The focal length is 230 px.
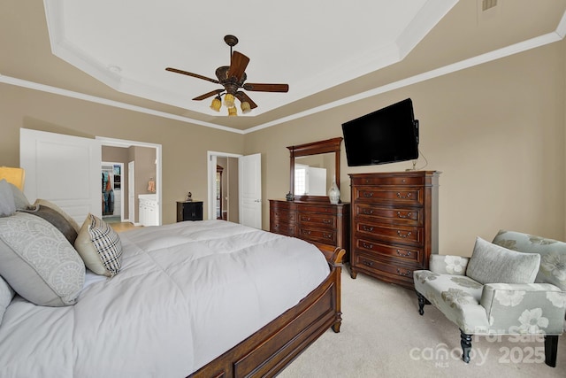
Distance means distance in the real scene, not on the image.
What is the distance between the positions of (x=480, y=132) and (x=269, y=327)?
291cm

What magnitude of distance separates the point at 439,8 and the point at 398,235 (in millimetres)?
2130

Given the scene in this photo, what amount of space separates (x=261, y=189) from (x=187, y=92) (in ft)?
7.80

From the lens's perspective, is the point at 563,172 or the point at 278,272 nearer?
the point at 278,272

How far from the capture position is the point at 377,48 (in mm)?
2596

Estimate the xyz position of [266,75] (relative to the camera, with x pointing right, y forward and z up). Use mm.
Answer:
(-231, 3203, 1595)

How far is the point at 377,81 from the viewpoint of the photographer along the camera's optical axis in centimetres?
306

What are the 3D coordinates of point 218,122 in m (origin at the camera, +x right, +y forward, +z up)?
(-1.40, 4.96, 1.45)

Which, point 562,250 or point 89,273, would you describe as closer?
point 89,273

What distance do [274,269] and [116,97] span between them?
12.8ft

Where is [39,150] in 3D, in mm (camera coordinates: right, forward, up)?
(-3237, 3020, 505)

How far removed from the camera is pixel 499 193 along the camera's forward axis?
2393mm

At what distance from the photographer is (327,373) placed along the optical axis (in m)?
1.49

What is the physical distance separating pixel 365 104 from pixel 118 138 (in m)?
4.05

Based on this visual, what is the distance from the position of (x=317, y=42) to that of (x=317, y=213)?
87.6 inches

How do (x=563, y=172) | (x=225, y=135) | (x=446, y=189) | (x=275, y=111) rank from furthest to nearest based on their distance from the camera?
(x=225, y=135) > (x=275, y=111) > (x=446, y=189) > (x=563, y=172)

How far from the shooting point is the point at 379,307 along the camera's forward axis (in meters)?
2.27

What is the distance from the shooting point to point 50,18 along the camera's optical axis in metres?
2.01

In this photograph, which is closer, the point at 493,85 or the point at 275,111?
the point at 493,85

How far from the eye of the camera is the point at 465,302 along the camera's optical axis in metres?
1.59

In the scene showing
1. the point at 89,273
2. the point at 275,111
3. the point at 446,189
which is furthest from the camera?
the point at 275,111

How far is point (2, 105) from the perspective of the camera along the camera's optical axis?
9.63 feet

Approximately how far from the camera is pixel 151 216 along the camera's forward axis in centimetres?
588
